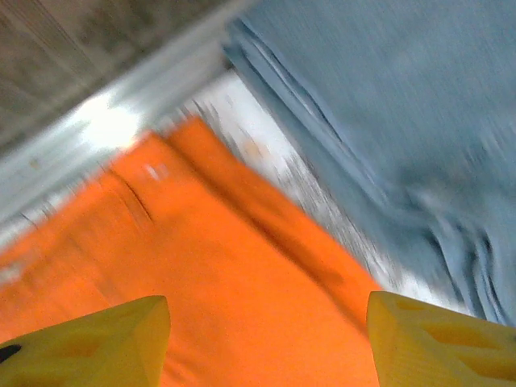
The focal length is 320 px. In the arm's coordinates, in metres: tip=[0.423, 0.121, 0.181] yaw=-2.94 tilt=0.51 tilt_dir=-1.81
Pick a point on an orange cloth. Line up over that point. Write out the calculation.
Orange cloth: at (181, 223)
Going straight down, the gripper lands at: (220, 241)
Offset right in the image ≈ -0.029 m
Offset up in the image ≈ 0.015 m
Image right, in the arm's axes = (cos(yaw), sin(yaw)) = (cos(-2.94), sin(-2.94)) = (-0.980, -0.200)
Image up, in the arm's axes = (-sin(yaw), cos(yaw)) = (0.200, -0.980)
Move = offset right × image right + offset up × image up = -0.029 × (-0.980, -0.200) + 0.015 × (0.200, -0.980) = (0.031, -0.009) m
Goal = tip + move = (0.423, 0.121) + (0.031, -0.009) = (0.454, 0.112) m
Length of the move = √(0.031² + (-0.009)²) = 0.032 m
Lined up before the move (within 0.02 m)? 0.032 ≥ 0.02, so no
